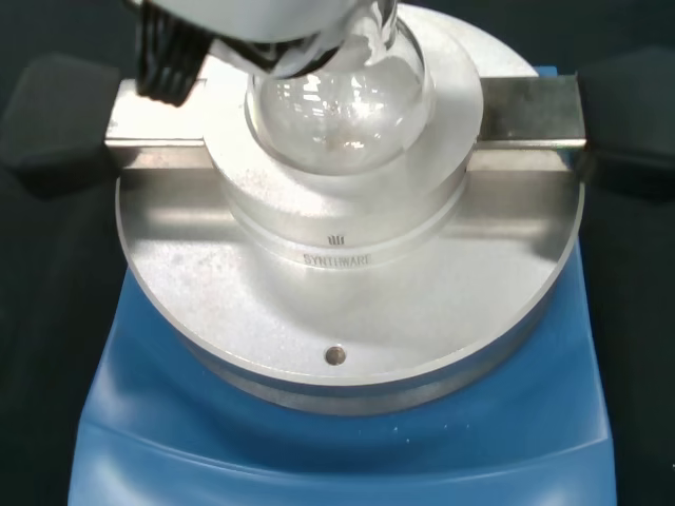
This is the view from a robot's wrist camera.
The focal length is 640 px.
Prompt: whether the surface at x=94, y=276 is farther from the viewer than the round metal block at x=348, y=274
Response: Yes.

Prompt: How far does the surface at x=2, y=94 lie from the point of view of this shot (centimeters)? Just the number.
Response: 33.8

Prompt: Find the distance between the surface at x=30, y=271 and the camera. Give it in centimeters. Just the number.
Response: 28.6

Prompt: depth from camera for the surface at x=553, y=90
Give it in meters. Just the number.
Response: 0.188

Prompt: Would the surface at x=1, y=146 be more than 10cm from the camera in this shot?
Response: Yes.

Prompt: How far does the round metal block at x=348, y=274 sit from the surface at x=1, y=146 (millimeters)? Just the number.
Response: 105

